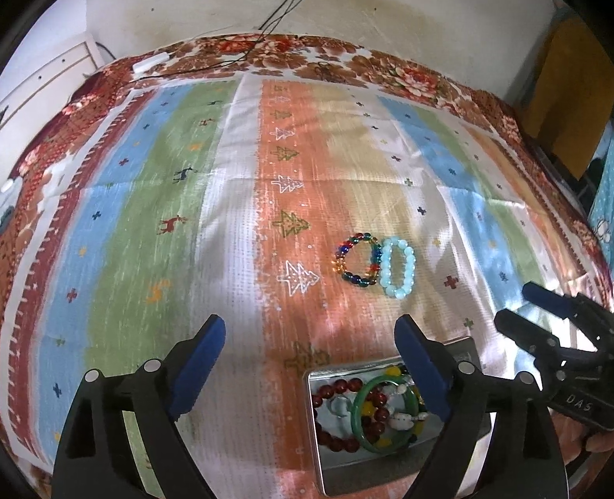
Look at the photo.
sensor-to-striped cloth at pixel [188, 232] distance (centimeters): 24.1
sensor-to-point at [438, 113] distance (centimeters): 61.6
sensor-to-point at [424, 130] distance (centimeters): 49.0
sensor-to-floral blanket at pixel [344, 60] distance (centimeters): 65.2
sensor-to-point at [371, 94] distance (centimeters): 56.2
